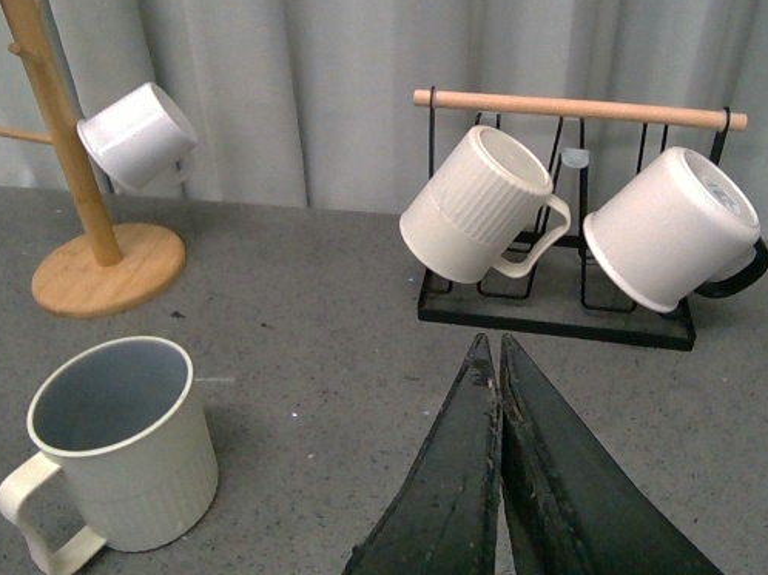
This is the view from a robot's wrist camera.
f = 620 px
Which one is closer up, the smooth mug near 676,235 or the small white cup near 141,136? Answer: the smooth mug
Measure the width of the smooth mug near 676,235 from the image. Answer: approximately 11.1 cm
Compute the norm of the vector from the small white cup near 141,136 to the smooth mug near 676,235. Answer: approximately 41.1 cm
